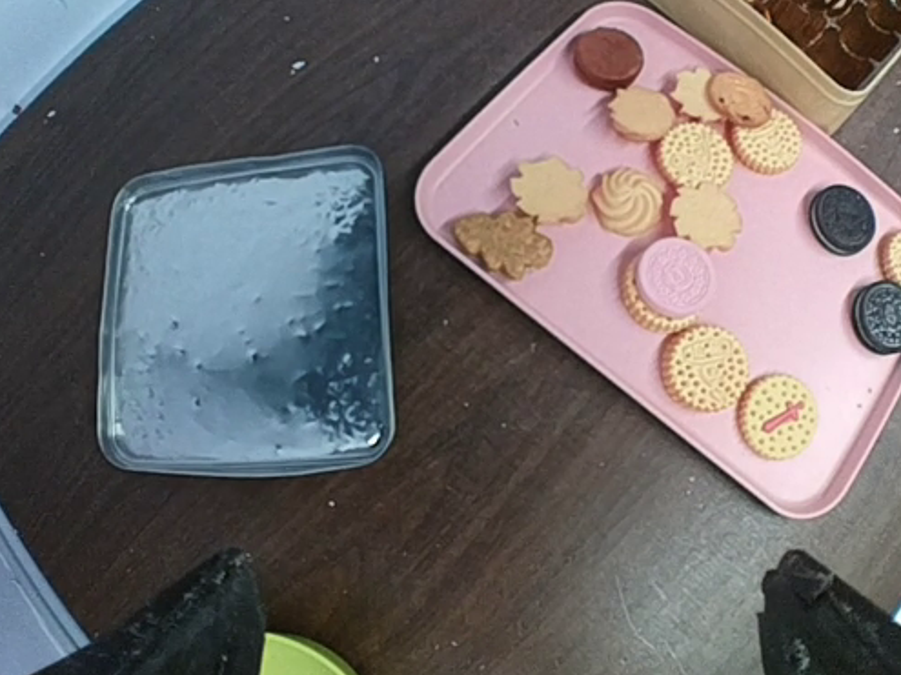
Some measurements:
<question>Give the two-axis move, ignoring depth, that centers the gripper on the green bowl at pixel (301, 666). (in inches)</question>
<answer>Relative to where the gripper currently aims, the green bowl at pixel (301, 666) lies 4.3 inches to the left and 8.4 inches down.</answer>
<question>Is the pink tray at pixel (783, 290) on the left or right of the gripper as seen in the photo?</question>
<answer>In this image, the pink tray at pixel (783, 290) sits on the gripper's right.</answer>
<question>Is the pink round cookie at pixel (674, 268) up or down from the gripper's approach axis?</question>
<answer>In the end effector's frame, pointing straight at the pink round cookie at pixel (674, 268) requires the gripper to move down.</answer>
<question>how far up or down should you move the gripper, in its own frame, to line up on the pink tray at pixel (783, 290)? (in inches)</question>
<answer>For the arm to point straight at the pink tray at pixel (783, 290), its up/down shift in the gripper's own frame is 2.4 inches down.</answer>
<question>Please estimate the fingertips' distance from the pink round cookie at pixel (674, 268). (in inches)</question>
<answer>The pink round cookie at pixel (674, 268) lies roughly 10.2 inches from the fingertips.</answer>
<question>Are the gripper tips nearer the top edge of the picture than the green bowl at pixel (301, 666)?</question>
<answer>Yes.</answer>
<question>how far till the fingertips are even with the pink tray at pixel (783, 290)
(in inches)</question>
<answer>The forward offset of the pink tray at pixel (783, 290) from the gripper's fingertips along the approach axis is 9.6 inches.</answer>
